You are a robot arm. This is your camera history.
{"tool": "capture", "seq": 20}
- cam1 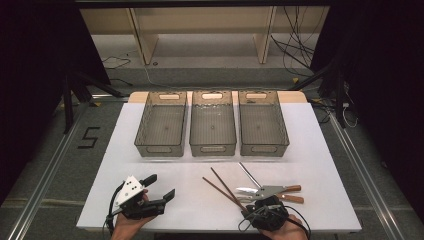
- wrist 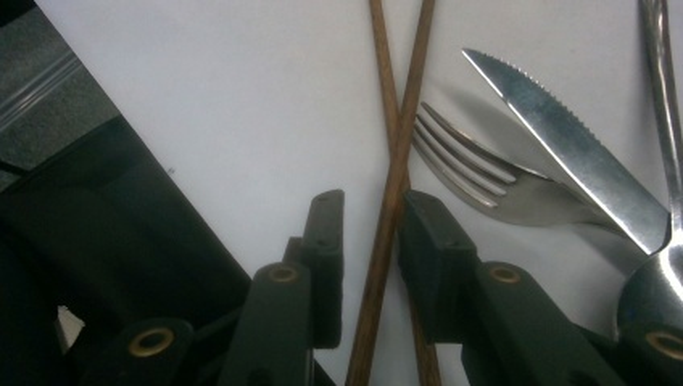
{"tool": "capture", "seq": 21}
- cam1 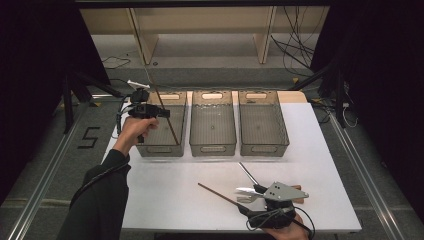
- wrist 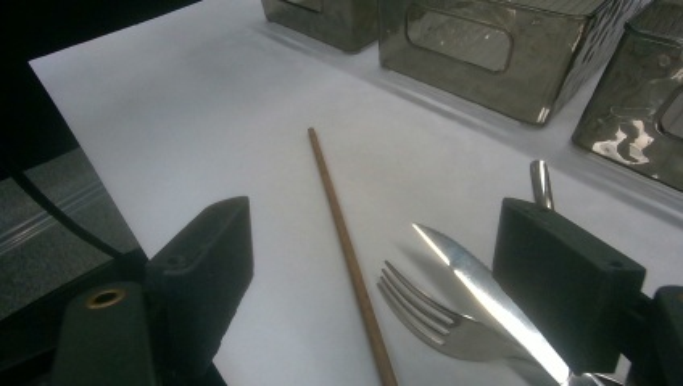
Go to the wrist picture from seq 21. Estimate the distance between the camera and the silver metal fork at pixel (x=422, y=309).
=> 17.0cm.
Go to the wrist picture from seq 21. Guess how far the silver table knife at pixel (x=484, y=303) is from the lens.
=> 16.3cm.
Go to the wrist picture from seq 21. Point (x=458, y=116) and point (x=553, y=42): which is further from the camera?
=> Point (x=458, y=116).
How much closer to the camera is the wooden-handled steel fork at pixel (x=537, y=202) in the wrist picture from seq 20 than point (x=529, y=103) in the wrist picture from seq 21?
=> 11.3cm.
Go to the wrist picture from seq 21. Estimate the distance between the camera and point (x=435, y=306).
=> 16.5cm.
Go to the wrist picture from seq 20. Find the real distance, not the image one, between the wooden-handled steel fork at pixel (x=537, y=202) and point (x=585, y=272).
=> 2.7cm.
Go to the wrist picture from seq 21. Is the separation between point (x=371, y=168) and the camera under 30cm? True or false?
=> True.
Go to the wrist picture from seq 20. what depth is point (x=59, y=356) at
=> 17.0cm.
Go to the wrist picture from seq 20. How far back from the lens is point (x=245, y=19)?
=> 17.2cm.
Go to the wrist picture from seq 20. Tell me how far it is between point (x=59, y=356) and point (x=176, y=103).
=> 13.6cm.
